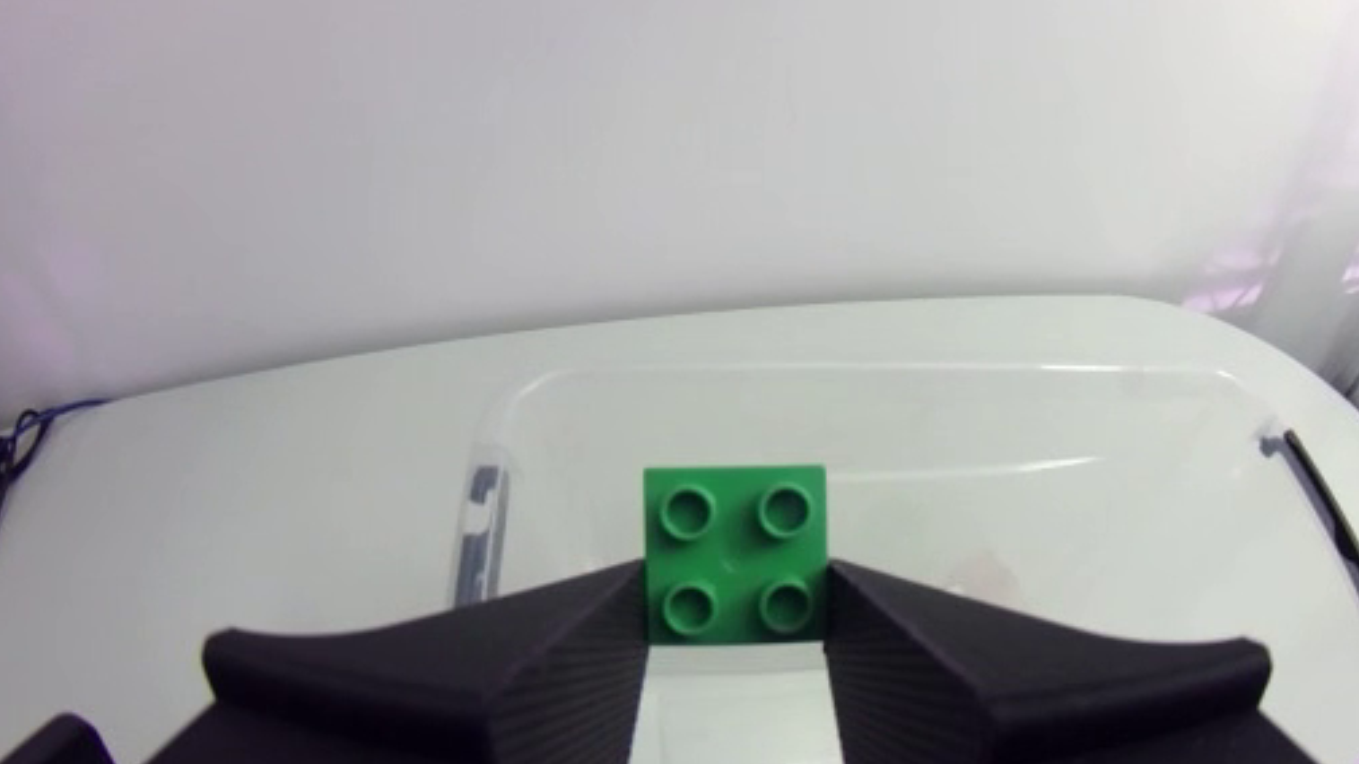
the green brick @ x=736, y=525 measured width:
0.030 m
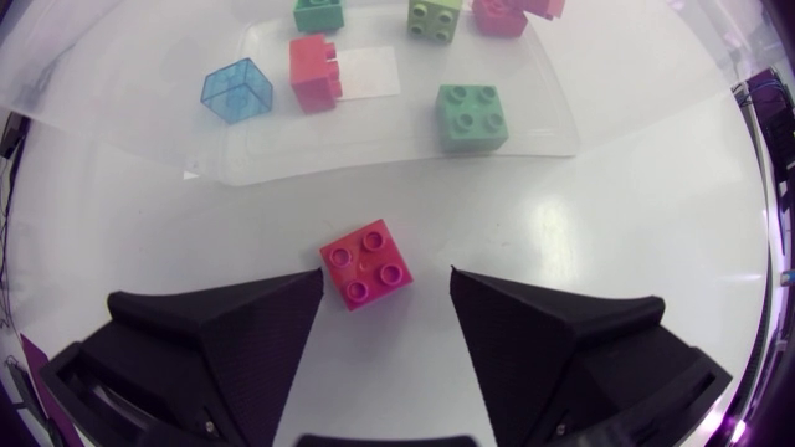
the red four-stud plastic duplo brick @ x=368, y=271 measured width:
0.031 m
